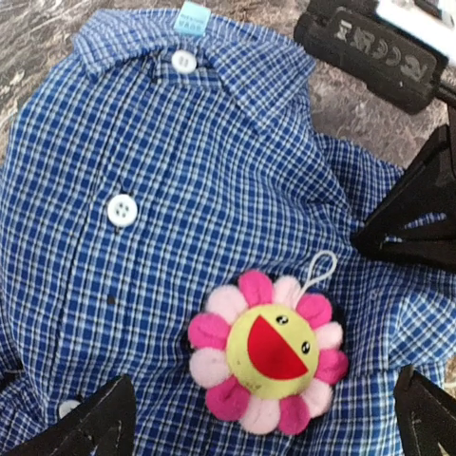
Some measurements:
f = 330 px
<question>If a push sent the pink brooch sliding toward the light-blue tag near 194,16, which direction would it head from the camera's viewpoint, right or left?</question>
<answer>left</answer>
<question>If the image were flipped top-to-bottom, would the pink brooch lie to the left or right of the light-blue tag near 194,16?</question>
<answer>right</answer>
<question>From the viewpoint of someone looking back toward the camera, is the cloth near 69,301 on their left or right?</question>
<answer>right</answer>
